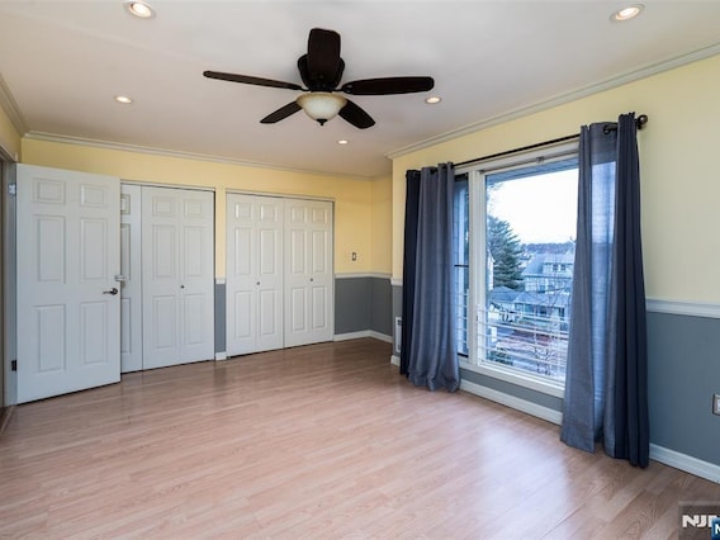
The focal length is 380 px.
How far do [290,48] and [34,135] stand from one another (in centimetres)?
316

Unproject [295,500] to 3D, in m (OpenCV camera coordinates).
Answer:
(-0.35, 1.26, 2.09)

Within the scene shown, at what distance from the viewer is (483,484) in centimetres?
225

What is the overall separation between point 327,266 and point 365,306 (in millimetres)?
945

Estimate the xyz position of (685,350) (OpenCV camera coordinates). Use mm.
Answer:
(2025, 501, 2421)

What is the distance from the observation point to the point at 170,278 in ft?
14.8

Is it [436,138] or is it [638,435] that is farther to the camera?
[436,138]

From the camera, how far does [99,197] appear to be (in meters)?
3.74

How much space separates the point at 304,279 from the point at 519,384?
323 cm

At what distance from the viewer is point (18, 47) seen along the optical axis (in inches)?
87.5

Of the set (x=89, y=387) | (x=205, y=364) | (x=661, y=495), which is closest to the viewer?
(x=661, y=495)

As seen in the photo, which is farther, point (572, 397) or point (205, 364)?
point (205, 364)

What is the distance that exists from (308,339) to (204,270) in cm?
179

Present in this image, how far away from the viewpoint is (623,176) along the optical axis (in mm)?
2506

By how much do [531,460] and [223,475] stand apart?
77.0 inches

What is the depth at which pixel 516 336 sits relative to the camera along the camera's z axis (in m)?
3.41

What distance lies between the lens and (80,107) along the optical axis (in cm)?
310

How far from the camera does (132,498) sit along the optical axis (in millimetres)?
2075

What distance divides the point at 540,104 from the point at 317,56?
2027 mm

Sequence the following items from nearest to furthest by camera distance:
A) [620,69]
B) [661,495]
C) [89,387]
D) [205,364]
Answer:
[661,495] → [620,69] → [89,387] → [205,364]

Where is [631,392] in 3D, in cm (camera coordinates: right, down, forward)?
(172, 77, 245)

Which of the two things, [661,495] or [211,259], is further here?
[211,259]

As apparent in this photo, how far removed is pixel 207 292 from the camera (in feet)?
15.6
